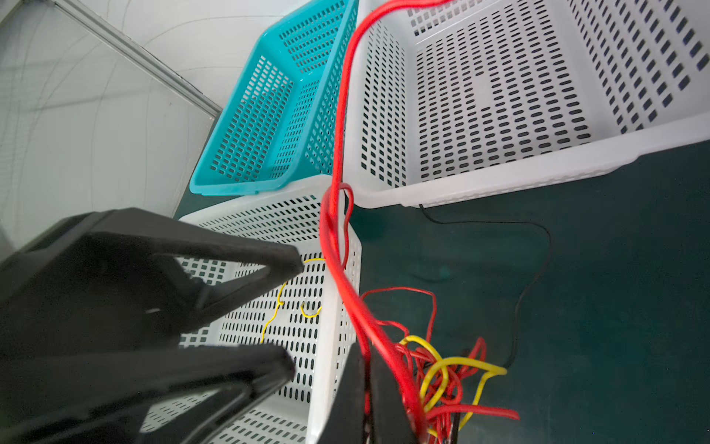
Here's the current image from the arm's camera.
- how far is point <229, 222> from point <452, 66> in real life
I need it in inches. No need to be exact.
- 15 inches
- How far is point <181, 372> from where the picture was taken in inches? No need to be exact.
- 3 inches
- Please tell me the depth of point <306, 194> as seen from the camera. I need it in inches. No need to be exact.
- 11 inches
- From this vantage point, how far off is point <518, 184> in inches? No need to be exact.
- 6 inches
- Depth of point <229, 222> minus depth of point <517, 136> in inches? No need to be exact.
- 4 inches
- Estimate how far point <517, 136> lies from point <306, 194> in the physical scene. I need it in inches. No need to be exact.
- 9 inches
